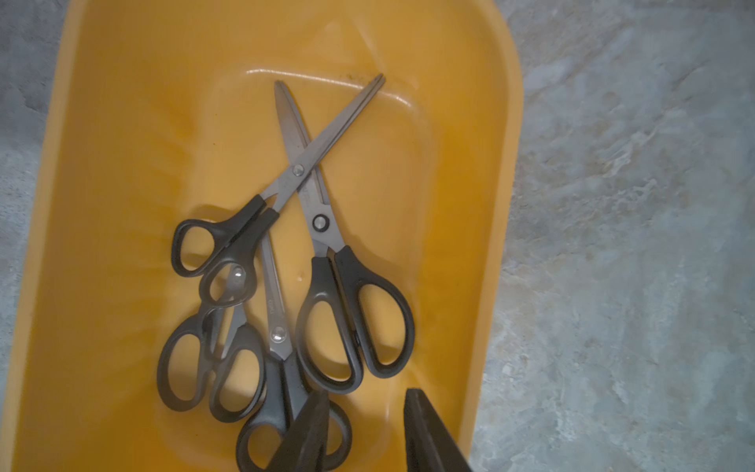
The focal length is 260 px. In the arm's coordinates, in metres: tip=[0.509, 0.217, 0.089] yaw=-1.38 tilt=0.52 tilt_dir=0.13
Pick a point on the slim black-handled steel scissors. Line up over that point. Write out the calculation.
Slim black-handled steel scissors: at (344, 269)
Spot straight below the gripper: (364, 348)
Offset right in the picture ≈ -0.012 m
Offset up in the picture ≈ 0.043 m
Picture right, in the arm's axes = (cos(yaw), sin(yaw)) = (cos(-1.38), sin(-1.38)) = (0.190, -0.982)
Picture up, in the arm's axes = (-sin(yaw), cos(yaw)) = (0.982, 0.190)
Move = offset right * picture right + offset up * picture up = -0.012 * (0.190, -0.982) + 0.043 * (0.982, 0.190) = (0.040, 0.020) m
Target = tip + move = (0.509, 0.217) + (0.040, 0.020) = (0.549, 0.237) m
Length of the move = sqrt(0.040^2 + 0.020^2) = 0.045 m
Lined up before moving (within 0.02 m)? 0.045 >= 0.02, so no
